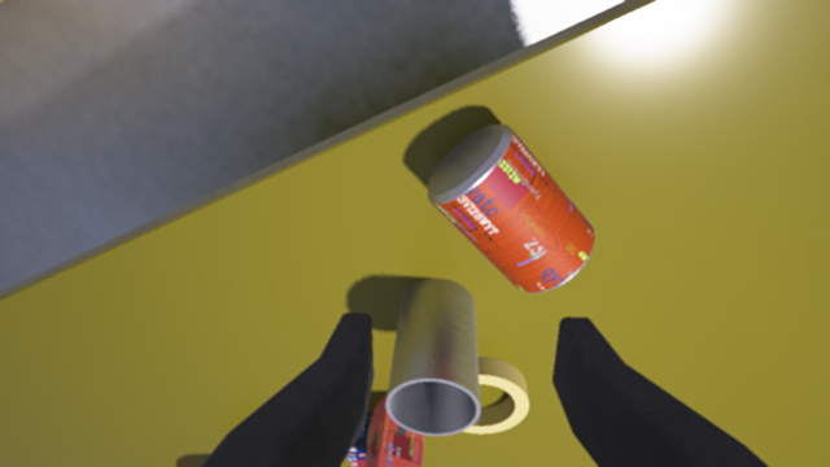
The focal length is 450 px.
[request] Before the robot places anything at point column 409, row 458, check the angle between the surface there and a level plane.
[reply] 90°
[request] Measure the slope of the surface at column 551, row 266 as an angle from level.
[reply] 8°
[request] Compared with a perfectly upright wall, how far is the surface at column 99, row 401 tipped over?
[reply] 90°
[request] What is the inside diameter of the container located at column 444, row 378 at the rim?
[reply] 7 centimetres
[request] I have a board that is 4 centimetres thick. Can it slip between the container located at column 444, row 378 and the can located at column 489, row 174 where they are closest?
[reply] yep
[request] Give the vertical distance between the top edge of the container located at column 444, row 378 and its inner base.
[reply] 11 centimetres
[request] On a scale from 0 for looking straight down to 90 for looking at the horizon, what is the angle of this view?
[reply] 35°
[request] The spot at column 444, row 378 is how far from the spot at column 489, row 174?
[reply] 15 centimetres
